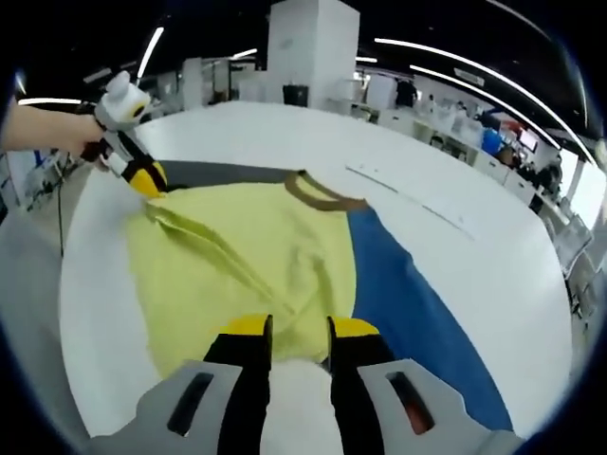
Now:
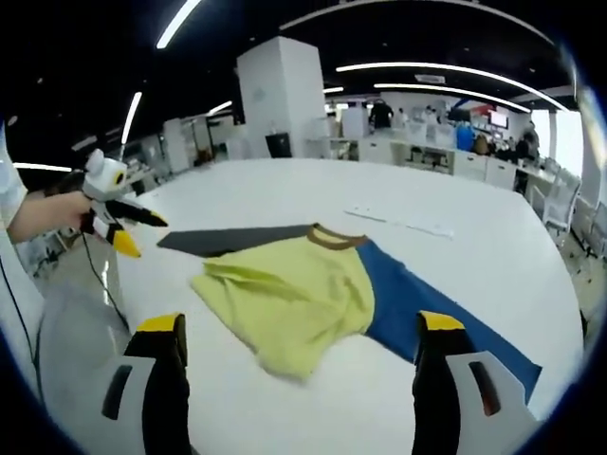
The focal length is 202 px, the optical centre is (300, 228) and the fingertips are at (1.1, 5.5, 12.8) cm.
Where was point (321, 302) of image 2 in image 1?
[267, 286]
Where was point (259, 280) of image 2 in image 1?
[188, 230]
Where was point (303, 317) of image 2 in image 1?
[229, 302]
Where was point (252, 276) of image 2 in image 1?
[182, 224]
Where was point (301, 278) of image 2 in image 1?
[250, 240]
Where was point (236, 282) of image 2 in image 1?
[165, 227]
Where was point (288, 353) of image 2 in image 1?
[181, 348]
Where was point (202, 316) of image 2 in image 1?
[116, 266]
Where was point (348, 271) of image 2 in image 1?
[325, 246]
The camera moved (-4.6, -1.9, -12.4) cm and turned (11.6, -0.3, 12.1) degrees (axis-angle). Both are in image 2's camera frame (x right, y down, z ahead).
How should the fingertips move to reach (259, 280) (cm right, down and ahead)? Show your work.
In image 1: (188, 230)
Lens distortion: too large to triangulate
Depth by eye ≈ 32.3 cm
Right of the camera ≈ -6.8 cm
Down from the camera ≈ 8.6 cm
Offset = (right, down, depth) - fingertips = (-6.8, 8.6, 32.3) - (1.1, 5.5, 12.8) = (-7.9, 3.1, 19.5) cm
Is that point where the fingertips would close? no
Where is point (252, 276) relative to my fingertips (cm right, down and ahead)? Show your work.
In image 1: (182, 224)
Lens distortion: too large to triangulate
Depth by eye ≈ 32.7 cm
Right of the camera ≈ -8.0 cm
Down from the camera ≈ 8.1 cm
Offset = (right, down, depth) - fingertips = (-8.0, 8.1, 32.7) - (1.1, 5.5, 12.8) = (-9.1, 2.6, 19.9) cm
Is that point where the fingertips would close? no
